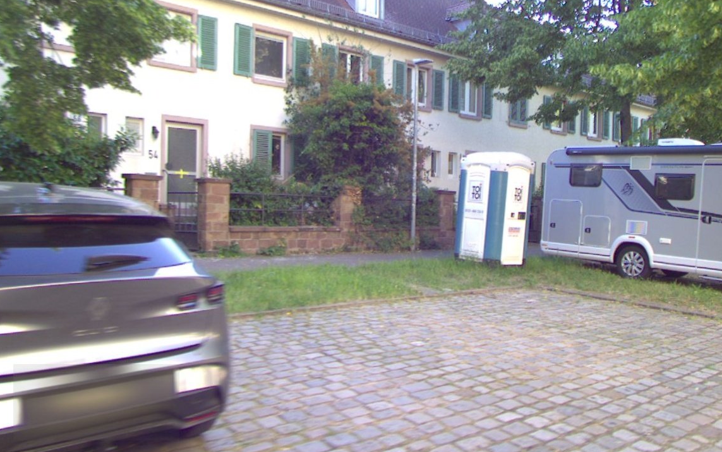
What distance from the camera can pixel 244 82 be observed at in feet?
57.1

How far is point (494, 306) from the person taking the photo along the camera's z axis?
27.9 feet

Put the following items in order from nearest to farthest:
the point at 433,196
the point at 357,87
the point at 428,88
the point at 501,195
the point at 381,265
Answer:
1. the point at 381,265
2. the point at 501,195
3. the point at 357,87
4. the point at 433,196
5. the point at 428,88

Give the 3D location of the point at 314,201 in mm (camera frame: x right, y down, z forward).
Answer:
(-1061, -553, 14587)

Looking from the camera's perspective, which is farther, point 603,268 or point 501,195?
point 603,268

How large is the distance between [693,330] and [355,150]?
9425 mm

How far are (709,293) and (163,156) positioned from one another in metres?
12.5

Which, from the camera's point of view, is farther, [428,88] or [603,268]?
[428,88]

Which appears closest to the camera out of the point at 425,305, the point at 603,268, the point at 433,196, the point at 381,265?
the point at 425,305

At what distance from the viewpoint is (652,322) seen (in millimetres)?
7742

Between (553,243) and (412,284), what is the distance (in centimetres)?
570

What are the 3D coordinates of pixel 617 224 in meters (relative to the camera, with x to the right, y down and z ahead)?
(5.23, -0.04, 12.68)

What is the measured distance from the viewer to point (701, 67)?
8.38 meters

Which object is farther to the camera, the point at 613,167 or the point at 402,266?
the point at 613,167

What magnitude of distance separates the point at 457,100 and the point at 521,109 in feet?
12.7

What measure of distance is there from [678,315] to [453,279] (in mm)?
3535

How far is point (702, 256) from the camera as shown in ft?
37.4

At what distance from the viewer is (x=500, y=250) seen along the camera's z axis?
1221 cm

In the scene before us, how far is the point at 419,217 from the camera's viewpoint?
655 inches

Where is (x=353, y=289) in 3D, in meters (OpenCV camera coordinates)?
(-0.10, 0.86, 8.93)

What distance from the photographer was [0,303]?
8.66 ft

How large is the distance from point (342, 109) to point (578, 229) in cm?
595

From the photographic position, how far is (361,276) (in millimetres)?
9959
